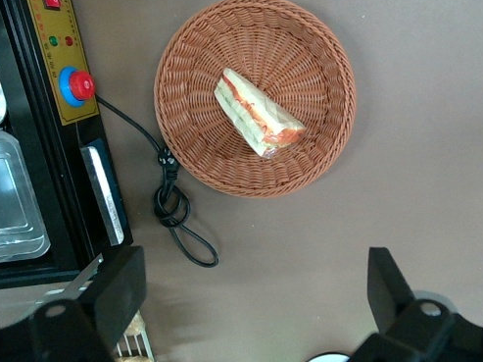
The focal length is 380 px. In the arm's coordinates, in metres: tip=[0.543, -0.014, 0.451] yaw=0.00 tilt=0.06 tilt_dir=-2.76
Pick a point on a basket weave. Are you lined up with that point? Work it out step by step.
Basket weave: pixel (262, 37)
Spot straight below the gripper: (294, 112)
Error right in the image ≈ -0.048 m
Error up in the image ≈ 0.113 m
Image right, in the arm's axes = (cos(yaw), sin(yaw)) = (cos(0.00), sin(0.00)) = (1.000, 0.000)
Image up, in the arm's axes = (-sin(yaw), cos(yaw)) = (0.000, 1.000)
Move = error right × image right + error up × image up = -0.048 × (1.000, 0.000) + 0.113 × (0.000, 1.000) = (-0.048, 0.113) m
New position = tip + move = (0.543, -0.014) + (-0.048, 0.113) = (0.495, 0.099) m
Length of the move = √((-0.048)² + 0.113²) = 0.123 m
Lined up (within 0.02 m)? 0.123 ≥ 0.02, so no
